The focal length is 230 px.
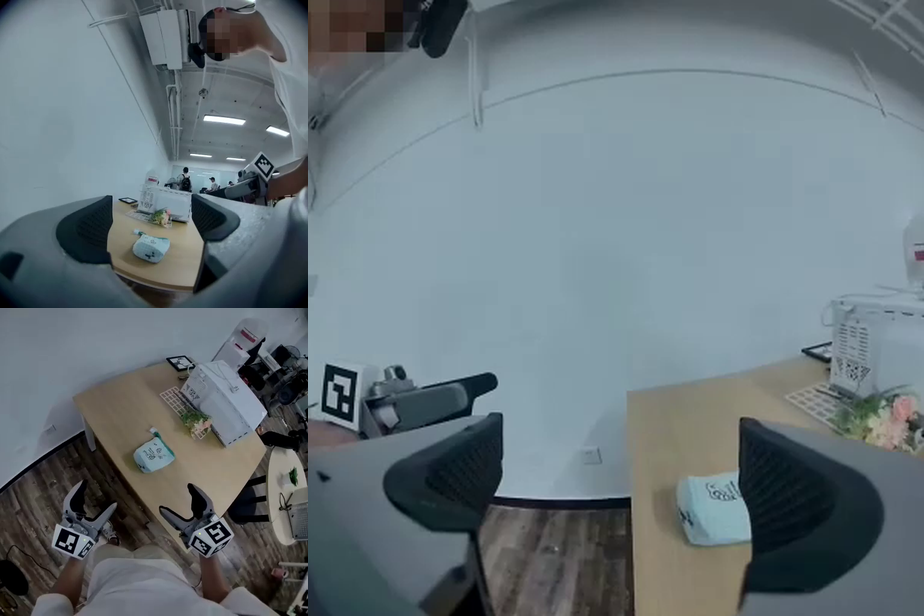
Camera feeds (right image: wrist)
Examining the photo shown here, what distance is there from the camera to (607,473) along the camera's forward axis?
3.203 ft

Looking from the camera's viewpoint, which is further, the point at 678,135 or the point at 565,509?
the point at 565,509

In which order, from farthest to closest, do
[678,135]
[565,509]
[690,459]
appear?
[565,509] → [678,135] → [690,459]

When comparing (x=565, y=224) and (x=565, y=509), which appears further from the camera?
(x=565, y=509)

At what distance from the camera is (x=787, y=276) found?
874 mm

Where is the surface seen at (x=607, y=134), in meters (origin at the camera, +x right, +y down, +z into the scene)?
(-0.034, -0.749, 0.857)

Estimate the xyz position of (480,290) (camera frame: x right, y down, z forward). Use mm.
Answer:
(-595, -77, 928)

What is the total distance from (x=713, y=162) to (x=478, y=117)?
3.744 feet

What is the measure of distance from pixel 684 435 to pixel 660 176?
0.92 meters

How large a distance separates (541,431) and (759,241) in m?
1.27

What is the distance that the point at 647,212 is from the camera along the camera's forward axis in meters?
0.88

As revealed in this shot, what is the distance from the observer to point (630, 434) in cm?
55.8

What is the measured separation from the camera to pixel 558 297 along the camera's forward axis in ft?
3.01

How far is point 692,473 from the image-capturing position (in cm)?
37.8

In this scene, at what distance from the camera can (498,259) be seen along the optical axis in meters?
0.92

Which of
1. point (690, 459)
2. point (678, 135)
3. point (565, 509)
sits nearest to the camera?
point (690, 459)

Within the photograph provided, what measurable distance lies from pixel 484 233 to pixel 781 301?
4.334ft

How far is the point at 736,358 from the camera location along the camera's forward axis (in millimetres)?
906

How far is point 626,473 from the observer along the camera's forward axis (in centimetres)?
97.2

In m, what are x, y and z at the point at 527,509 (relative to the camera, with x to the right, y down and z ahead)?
(-0.488, 1.129, 1.003)

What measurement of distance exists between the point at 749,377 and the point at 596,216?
2.735ft

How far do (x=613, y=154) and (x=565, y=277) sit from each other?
1.840ft

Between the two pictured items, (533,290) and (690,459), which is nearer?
(690,459)
